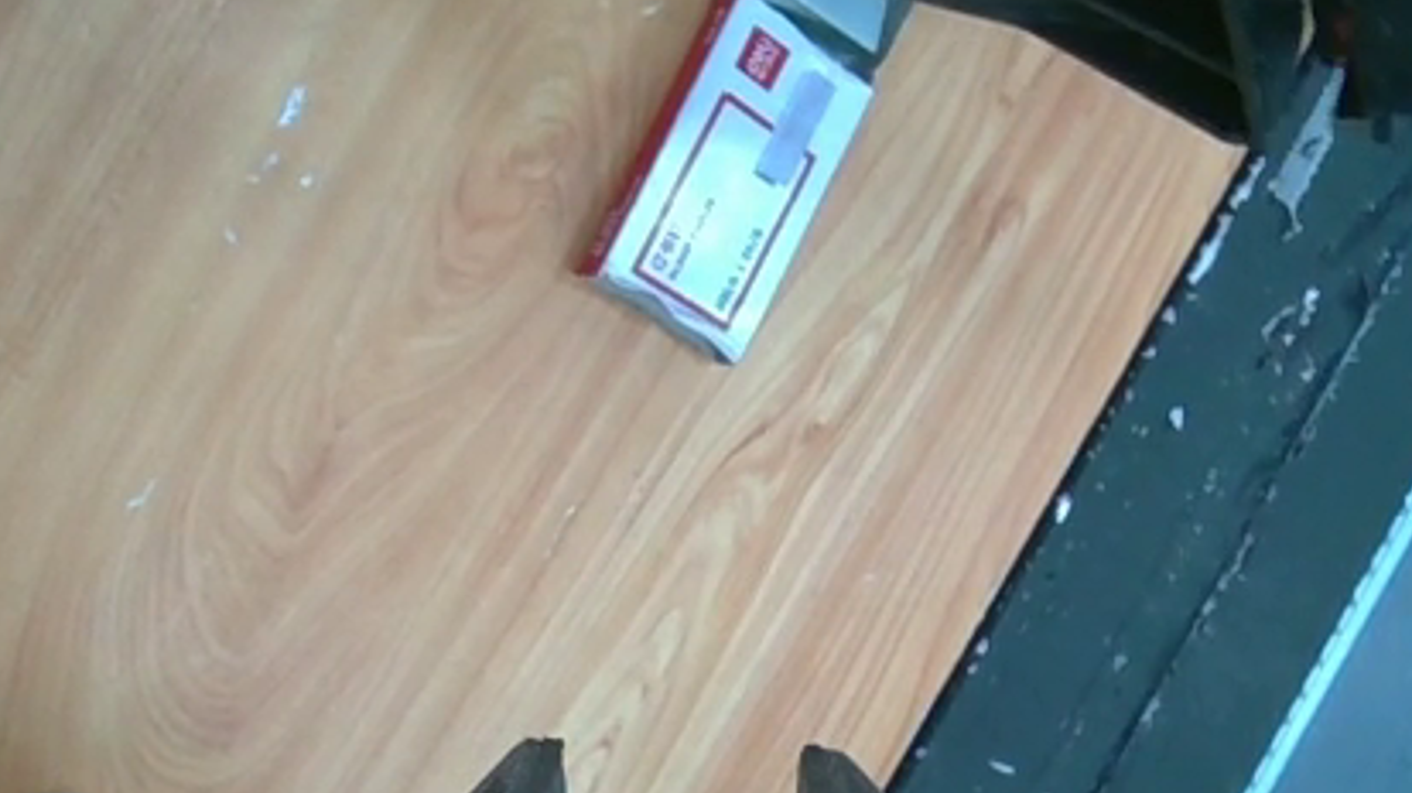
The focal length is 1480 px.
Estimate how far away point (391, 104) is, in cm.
28.8
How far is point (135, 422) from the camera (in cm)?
28.0
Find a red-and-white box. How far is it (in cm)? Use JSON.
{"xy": [750, 141], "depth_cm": 31.3}
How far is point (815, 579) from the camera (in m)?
0.36
